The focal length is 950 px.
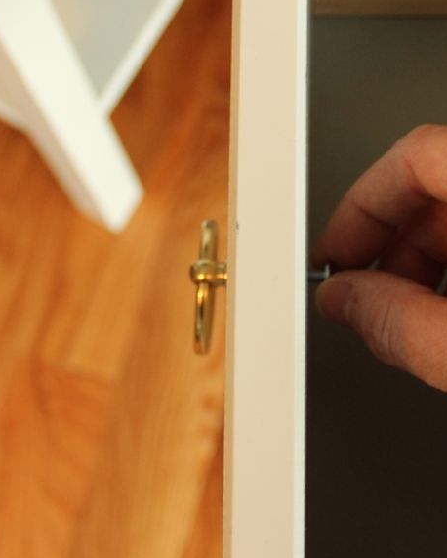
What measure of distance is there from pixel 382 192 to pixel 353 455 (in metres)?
0.13

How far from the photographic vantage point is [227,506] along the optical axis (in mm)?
251

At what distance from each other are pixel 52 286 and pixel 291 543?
2.28ft

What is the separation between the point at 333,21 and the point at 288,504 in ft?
1.08

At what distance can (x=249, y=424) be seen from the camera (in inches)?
9.6

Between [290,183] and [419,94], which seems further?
[419,94]

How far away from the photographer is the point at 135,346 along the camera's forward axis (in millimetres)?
887

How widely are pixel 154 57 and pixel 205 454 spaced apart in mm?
389

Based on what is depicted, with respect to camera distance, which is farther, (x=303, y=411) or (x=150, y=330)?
(x=150, y=330)

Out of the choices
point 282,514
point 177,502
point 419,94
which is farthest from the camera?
point 177,502

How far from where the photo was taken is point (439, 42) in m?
0.49

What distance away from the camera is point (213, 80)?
3.06 ft

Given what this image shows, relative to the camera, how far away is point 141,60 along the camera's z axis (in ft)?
2.71

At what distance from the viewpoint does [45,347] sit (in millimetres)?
896

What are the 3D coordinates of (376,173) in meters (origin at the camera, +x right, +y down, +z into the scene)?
(0.06, -0.04, 0.39)

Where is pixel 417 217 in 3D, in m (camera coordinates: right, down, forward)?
(0.09, -0.03, 0.43)

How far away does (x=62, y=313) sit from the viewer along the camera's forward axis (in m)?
0.90

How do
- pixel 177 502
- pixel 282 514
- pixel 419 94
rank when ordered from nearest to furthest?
pixel 282 514 → pixel 419 94 → pixel 177 502

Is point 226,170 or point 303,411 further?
point 226,170

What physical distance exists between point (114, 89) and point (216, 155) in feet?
0.48

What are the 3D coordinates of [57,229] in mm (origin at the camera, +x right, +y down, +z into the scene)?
(-159, -48, 915)

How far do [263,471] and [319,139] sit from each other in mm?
273

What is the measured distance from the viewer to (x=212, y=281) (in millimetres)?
383
